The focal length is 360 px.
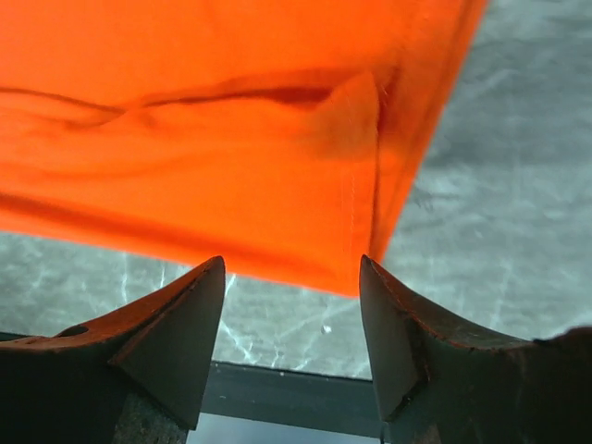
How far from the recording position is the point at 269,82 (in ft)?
0.525

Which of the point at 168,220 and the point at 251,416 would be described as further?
the point at 251,416

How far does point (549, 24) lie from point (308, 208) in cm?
13.0

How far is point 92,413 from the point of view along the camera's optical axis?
61 millimetres

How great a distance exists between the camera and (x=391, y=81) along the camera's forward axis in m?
0.151

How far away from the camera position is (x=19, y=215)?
242 mm

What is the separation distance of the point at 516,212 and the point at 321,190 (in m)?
0.100

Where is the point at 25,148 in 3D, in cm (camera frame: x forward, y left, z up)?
(20.6, 15.9, 4.1)

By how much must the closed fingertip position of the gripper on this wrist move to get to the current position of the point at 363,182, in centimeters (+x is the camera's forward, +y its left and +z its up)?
(3.5, -3.5, 3.7)

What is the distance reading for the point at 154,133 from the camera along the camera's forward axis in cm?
18.0

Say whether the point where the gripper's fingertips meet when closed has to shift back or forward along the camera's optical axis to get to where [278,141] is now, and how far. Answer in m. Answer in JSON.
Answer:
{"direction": "forward", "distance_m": 0.023}

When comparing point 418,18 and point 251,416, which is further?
point 251,416

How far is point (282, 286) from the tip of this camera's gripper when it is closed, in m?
0.111

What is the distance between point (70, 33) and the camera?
162 millimetres

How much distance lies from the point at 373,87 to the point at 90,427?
5.48 inches

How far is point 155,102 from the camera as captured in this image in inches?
6.92

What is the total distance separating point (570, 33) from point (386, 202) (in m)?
0.100

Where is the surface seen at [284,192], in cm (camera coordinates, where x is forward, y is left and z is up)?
(19.8, 1.0, 1.5)

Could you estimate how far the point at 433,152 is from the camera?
17.1 cm

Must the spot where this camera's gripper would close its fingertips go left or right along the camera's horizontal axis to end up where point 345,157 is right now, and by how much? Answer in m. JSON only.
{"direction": "right", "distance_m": 0.026}

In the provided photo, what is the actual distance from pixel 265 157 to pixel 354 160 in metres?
0.044

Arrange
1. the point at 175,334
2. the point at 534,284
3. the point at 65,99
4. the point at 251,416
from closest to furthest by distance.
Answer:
the point at 175,334, the point at 65,99, the point at 534,284, the point at 251,416

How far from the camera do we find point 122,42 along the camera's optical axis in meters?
0.160

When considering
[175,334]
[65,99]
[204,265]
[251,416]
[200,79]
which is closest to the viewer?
[175,334]

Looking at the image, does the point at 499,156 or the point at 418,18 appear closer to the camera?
the point at 418,18

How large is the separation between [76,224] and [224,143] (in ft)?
0.448

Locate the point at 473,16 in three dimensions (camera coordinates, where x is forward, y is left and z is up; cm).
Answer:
(13.2, -6.2, 7.5)
